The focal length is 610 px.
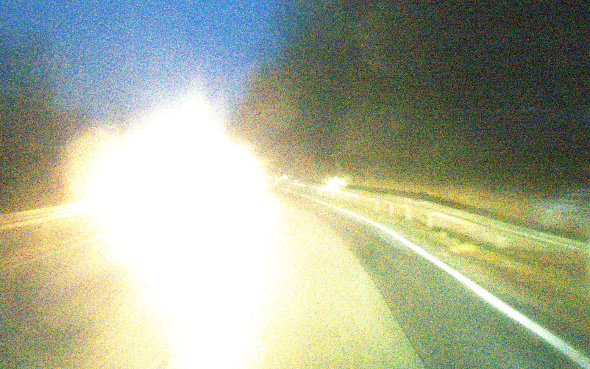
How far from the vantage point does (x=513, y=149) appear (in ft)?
66.0

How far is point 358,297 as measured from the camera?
7.83 metres

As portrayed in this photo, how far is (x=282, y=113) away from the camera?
6301cm

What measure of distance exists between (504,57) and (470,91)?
334cm

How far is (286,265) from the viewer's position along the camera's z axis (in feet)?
34.4

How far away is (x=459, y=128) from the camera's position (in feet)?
82.1

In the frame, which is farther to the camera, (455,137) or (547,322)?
(455,137)

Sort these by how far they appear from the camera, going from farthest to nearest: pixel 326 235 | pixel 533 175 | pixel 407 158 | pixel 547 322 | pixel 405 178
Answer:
pixel 407 158 > pixel 405 178 > pixel 533 175 > pixel 326 235 > pixel 547 322

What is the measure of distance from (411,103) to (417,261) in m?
21.0

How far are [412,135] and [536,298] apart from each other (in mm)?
25680

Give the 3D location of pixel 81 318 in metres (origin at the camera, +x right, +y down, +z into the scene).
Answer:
(-2.35, 1.41, 6.88)

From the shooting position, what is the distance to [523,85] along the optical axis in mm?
18560

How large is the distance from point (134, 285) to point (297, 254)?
152 inches

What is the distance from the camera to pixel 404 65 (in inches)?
1233

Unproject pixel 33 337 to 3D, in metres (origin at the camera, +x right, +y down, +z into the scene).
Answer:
(-2.56, 1.43, 6.13)

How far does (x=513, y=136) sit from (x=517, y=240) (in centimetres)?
1008

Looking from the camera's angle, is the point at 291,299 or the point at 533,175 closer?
the point at 291,299

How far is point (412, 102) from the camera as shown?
30643 millimetres

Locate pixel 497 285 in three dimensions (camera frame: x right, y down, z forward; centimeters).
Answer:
(285, 135, 854)

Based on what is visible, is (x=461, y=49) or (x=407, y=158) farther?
(x=407, y=158)

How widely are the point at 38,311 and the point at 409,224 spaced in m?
11.9

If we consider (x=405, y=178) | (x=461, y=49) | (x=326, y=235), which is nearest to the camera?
(x=326, y=235)

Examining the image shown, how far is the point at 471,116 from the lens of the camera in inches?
1039
